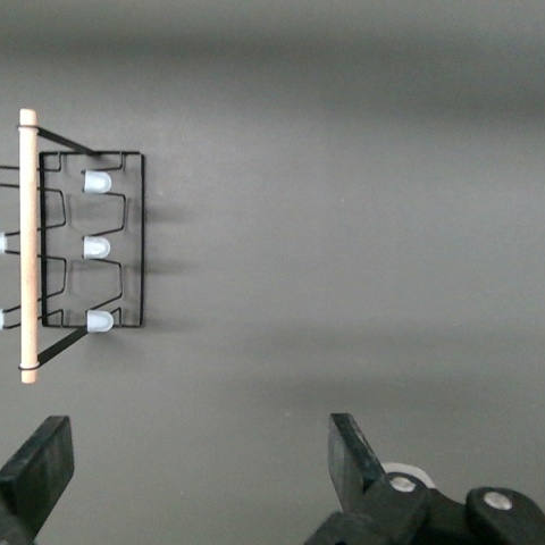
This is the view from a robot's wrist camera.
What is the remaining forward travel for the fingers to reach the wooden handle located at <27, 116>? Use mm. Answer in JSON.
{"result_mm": 236}
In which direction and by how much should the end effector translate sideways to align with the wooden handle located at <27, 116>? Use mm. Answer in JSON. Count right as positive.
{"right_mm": -167}
